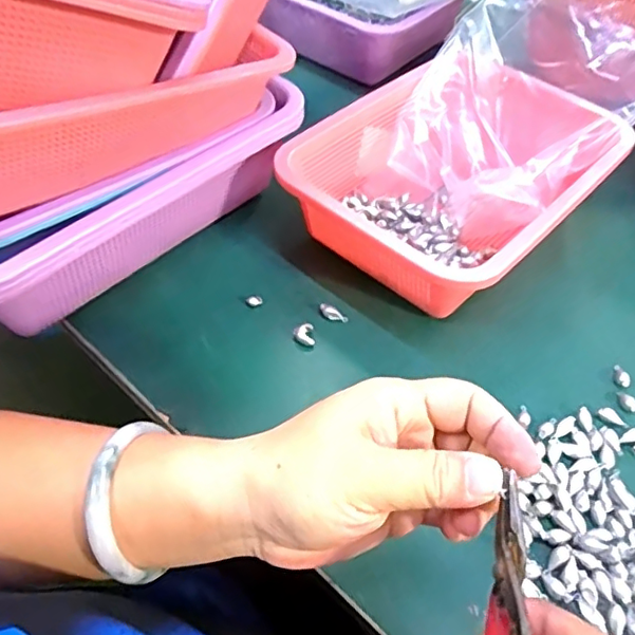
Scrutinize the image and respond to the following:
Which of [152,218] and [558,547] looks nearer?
[558,547]

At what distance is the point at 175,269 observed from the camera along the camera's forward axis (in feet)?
1.552

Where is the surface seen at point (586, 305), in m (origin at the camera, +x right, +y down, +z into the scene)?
(0.211, -0.009, 0.461)

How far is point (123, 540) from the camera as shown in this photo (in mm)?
247

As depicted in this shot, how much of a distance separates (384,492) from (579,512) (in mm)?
191

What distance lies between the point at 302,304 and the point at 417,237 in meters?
0.110

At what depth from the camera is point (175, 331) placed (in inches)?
17.12

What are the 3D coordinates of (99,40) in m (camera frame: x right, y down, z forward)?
(-0.116, -0.148, 0.322)

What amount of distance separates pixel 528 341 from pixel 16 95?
1.195 ft

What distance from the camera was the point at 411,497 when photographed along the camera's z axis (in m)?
0.220

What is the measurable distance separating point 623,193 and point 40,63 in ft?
1.633

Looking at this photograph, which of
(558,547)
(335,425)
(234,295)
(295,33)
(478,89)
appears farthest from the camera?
(295,33)

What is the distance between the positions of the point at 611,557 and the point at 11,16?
0.420 metres

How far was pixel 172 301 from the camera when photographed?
0.450 metres

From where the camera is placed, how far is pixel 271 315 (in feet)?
1.451

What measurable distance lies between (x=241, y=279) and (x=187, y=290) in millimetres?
42

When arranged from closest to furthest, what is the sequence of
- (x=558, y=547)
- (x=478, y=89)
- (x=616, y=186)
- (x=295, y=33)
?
1. (x=558, y=547)
2. (x=478, y=89)
3. (x=616, y=186)
4. (x=295, y=33)

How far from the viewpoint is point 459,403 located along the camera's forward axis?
0.242 m

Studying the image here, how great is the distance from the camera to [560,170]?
1.525 feet

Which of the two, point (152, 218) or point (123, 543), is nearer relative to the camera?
point (123, 543)

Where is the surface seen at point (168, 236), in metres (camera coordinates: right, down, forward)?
(-0.114, -0.062, 0.460)

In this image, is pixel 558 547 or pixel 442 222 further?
pixel 442 222

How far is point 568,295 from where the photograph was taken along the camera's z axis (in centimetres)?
46.8
